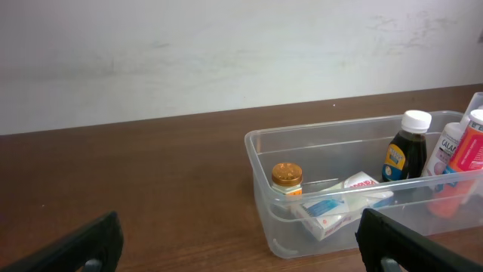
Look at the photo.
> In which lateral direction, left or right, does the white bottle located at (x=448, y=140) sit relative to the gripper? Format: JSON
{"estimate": "right"}
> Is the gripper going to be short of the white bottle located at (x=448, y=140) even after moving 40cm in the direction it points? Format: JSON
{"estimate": false}
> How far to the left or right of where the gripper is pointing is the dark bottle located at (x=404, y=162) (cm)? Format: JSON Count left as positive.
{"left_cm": -21.8}
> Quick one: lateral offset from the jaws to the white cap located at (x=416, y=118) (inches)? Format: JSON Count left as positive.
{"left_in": -8.7}
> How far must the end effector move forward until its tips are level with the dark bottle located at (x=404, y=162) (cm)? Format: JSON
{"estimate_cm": 20.7}
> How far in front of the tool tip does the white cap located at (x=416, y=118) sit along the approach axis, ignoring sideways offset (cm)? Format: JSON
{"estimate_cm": 21.6}
